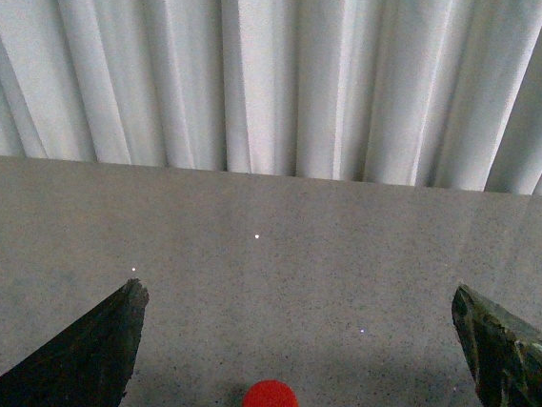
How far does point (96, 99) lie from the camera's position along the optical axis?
2.223 ft

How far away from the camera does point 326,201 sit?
0.653 metres

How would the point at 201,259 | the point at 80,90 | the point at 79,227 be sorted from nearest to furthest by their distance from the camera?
the point at 201,259 → the point at 79,227 → the point at 80,90

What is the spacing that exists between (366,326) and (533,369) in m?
0.346

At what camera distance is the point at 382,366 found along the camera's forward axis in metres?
0.357

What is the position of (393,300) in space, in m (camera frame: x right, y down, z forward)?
(0.141, 0.112, 0.438)

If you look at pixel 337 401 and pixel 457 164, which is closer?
pixel 337 401

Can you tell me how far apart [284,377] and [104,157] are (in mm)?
600

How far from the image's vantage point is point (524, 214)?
614 mm

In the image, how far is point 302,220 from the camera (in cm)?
59.6

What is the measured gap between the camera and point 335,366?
357mm

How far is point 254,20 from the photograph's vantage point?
1.886 ft

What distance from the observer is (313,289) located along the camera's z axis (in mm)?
455

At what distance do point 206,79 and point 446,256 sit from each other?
47.5 cm

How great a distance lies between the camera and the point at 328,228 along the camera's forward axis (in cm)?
57.6

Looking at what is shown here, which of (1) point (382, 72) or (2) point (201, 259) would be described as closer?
(2) point (201, 259)

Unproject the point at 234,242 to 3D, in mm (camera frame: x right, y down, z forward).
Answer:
(-52, 56, 539)

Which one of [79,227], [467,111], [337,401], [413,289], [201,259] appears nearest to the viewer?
[337,401]

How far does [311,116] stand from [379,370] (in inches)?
16.89

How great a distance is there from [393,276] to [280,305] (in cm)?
15.2

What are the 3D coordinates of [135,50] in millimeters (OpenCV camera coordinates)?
(-230, -259, 645)

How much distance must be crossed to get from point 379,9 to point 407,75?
106mm
